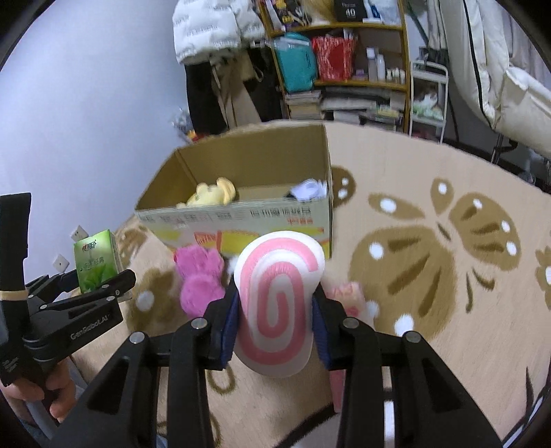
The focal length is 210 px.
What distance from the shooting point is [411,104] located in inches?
29.19

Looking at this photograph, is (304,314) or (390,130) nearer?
(304,314)

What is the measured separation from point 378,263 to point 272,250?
0.611 feet

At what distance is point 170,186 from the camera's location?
30.9cm

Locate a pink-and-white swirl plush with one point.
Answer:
(277, 303)

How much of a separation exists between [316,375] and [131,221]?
19.94 inches

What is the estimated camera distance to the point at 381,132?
17.40 inches

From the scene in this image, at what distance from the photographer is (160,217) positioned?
0.23 metres

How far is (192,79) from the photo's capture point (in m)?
0.87

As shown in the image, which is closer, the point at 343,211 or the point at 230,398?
the point at 230,398

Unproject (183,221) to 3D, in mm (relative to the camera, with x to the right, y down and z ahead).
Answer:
(-105, -8, 228)

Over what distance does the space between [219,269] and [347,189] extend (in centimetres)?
22.9

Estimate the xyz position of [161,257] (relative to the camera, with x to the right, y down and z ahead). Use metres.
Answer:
(-0.196, 0.050, 0.327)

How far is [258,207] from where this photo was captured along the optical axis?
0.19 metres

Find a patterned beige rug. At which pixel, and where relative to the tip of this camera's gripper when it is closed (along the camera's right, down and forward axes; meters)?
(430, 248), offset (0.206, -0.010, 0.098)

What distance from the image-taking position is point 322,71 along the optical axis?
0.84m

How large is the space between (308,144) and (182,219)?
19.5cm

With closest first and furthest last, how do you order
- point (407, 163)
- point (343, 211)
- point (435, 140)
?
point (343, 211)
point (407, 163)
point (435, 140)

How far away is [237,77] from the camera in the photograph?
3.086 feet
